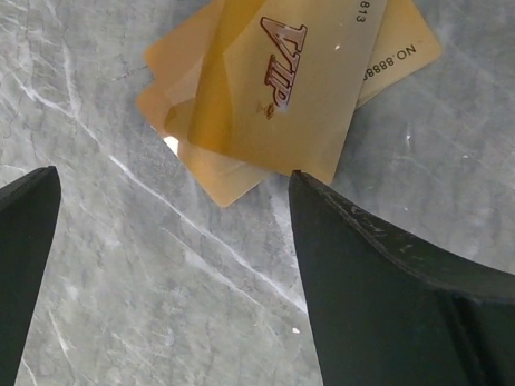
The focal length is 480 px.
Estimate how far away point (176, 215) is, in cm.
19.2
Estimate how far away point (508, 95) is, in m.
0.143
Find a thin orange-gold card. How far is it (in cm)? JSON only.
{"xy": [290, 47], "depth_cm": 16.0}
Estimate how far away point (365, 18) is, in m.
0.150
